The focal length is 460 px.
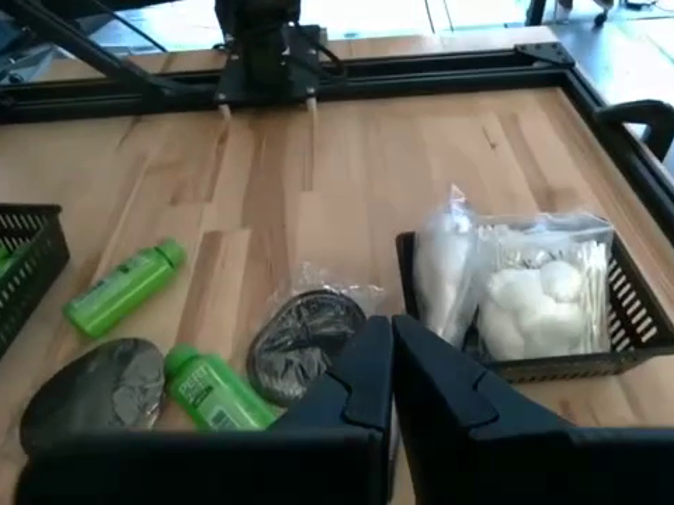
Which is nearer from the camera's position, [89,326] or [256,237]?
[89,326]

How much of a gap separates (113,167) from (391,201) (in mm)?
310

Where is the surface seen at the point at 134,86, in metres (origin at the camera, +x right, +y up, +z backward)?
(-0.246, 0.202, -0.559)

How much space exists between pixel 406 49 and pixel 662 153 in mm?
344

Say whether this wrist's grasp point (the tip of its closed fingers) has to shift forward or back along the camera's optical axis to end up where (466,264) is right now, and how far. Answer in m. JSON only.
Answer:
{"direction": "forward", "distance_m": 0.160}

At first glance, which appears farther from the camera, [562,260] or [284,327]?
[284,327]

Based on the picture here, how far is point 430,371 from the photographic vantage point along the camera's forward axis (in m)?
0.07

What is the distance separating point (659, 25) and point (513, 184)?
2.98 metres

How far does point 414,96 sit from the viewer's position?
56.7 centimetres

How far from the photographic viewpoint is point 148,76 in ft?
1.85

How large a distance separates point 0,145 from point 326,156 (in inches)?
15.77

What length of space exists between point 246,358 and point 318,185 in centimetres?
20.0

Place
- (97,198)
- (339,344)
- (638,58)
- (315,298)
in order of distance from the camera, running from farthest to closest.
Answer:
(638,58) > (97,198) > (315,298) > (339,344)

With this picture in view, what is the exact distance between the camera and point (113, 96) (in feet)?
1.92

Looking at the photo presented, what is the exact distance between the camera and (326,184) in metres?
0.46

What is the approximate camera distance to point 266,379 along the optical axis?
0.31 metres

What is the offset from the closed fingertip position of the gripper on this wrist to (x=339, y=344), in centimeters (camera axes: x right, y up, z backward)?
(-1.3, -4.7, -21.6)

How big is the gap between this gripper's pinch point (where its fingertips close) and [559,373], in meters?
0.22

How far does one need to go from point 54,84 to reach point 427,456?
71.1 centimetres

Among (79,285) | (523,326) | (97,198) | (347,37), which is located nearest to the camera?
(523,326)

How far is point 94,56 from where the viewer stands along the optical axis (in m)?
0.53

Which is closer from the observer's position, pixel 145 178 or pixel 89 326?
pixel 89 326

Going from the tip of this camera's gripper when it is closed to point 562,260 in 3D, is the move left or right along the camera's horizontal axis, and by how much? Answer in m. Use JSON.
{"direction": "right", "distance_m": 0.130}

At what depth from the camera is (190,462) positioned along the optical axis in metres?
0.04

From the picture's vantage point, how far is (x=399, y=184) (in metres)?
0.45

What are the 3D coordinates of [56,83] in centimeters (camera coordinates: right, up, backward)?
(-37.3, 22.6, -61.5)

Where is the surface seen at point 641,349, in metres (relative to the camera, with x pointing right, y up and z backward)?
(0.174, -0.056, -0.253)
